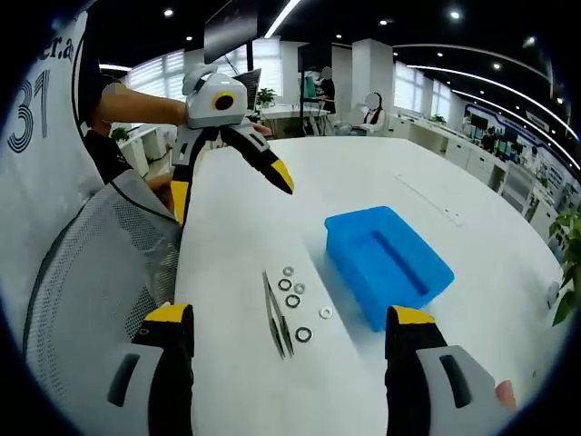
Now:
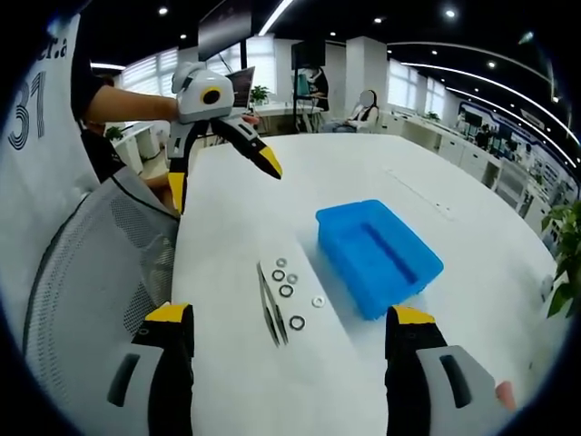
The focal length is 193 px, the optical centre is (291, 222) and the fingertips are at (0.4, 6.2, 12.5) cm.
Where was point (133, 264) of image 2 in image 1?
[136, 268]
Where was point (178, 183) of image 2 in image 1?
[181, 192]
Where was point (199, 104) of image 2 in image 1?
[210, 109]
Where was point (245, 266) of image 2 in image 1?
[251, 275]
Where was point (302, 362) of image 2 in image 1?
[307, 375]
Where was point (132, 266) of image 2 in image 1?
[134, 270]
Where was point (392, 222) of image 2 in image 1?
[402, 229]
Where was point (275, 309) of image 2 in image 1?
[281, 320]
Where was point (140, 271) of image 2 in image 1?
[143, 274]
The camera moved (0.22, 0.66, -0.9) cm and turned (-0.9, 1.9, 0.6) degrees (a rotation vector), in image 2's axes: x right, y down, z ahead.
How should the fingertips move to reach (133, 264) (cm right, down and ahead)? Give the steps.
In image 1: (136, 268)
Lens distortion: too large to triangulate
Estimated depth ≈ 21.6 cm
Right of the camera ≈ -24.2 cm
Down from the camera ≈ 6.4 cm
From the fingertips = (right, down, depth) - fingertips = (-24.2, 6.4, 21.6) - (0.4, 6.2, 12.5) = (-24.6, 0.2, 9.1) cm
Between the fingers? no
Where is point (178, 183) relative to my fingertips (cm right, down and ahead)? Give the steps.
In image 1: (181, 192)
Lens distortion: too large to triangulate
Estimated depth ≈ 21.0 cm
Right of the camera ≈ -14.4 cm
Down from the camera ≈ -5.0 cm
From the fingertips = (right, down, depth) - fingertips = (-14.4, -5.0, 21.0) - (0.4, 6.2, 12.5) = (-14.8, -11.2, 8.5) cm
Between the fingers? no
